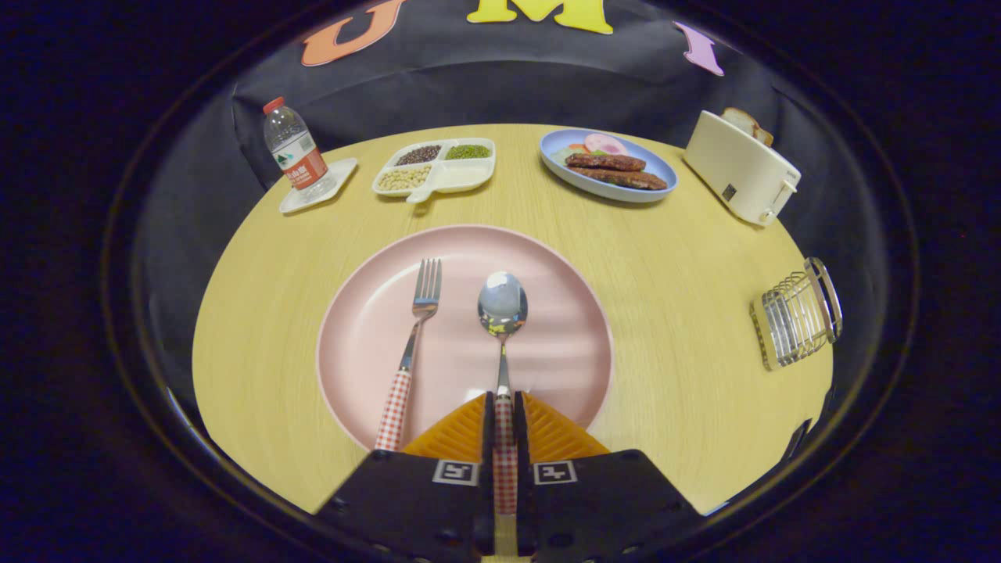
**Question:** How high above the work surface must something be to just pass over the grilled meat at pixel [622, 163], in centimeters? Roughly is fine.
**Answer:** 5 centimetres

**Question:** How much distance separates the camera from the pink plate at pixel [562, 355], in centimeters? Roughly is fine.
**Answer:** 17 centimetres

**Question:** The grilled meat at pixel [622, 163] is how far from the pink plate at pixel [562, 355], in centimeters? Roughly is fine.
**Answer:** 28 centimetres

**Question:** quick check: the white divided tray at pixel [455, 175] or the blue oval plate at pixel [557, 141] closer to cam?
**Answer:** the white divided tray

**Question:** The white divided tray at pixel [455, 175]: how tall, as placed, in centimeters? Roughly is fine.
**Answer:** 2 centimetres

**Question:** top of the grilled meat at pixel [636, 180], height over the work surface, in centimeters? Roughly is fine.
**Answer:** 4 centimetres

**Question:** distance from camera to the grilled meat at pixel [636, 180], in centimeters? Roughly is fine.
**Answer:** 25 centimetres

